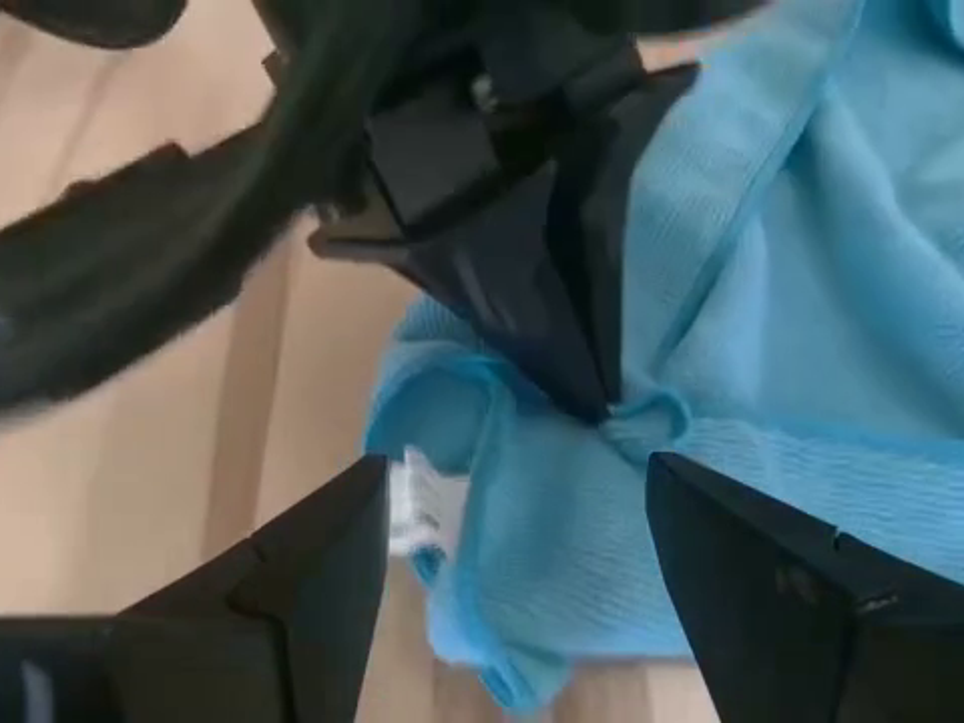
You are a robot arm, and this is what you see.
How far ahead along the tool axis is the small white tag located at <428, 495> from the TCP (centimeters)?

The small white tag located at <428, 495> is 3.2 cm ahead.

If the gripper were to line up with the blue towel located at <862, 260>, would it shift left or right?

right

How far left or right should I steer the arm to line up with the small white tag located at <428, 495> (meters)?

Maybe 0.016 m to the left.

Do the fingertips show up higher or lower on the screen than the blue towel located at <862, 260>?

The fingertips are lower in the image.

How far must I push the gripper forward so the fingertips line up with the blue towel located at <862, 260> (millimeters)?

Approximately 87 mm.

